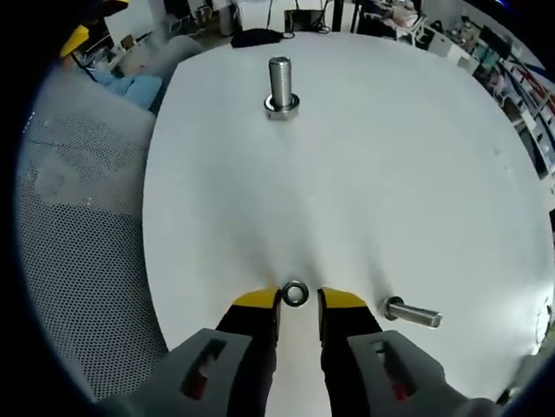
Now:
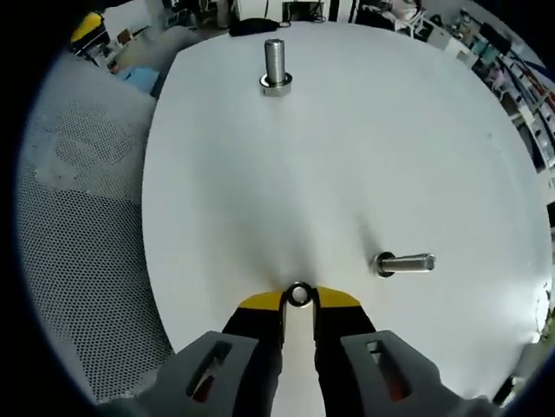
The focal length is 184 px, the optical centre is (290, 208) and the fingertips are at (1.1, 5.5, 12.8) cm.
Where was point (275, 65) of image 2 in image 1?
[281, 87]
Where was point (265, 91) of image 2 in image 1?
[271, 115]
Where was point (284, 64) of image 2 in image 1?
[290, 86]
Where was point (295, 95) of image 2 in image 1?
[302, 117]
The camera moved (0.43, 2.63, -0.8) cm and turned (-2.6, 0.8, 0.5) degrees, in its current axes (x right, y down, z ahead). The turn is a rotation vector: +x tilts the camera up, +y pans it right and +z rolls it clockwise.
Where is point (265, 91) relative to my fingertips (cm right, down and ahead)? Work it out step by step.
Same point in image 1: (271, 115)
Lens distortion: too large to triangulate
Depth by eye: about 17.0 cm
Right of the camera: about -2.7 cm
Down from the camera: about -12.8 cm
Offset = (right, down, depth) - fingertips = (-2.7, -12.8, 17.0) - (1.1, 5.5, 12.8) = (-3.8, -18.3, 4.2) cm
Between the fingers? no
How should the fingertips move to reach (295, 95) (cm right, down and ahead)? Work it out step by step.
Same point in image 1: (302, 117)
Lens distortion: too large to triangulate
Depth by eye: about 17.7 cm
Right of the camera: about 0.5 cm
Down from the camera: about -12.7 cm
Offset = (right, down, depth) - fingertips = (0.5, -12.7, 17.7) - (1.1, 5.5, 12.8) = (-0.6, -18.2, 4.9) cm
Between the fingers? no
